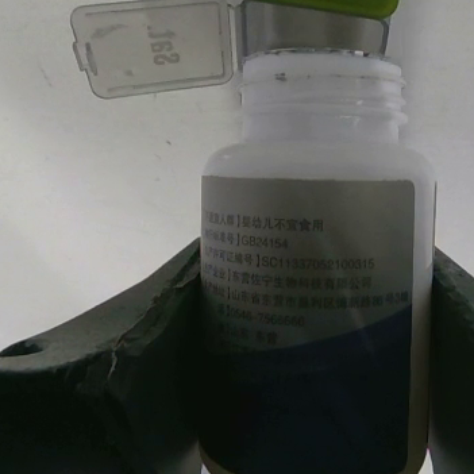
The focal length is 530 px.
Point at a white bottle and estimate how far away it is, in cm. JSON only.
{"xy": [320, 208], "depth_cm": 9.4}
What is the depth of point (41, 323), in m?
0.40
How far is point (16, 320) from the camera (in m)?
0.41
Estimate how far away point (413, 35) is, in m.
0.15
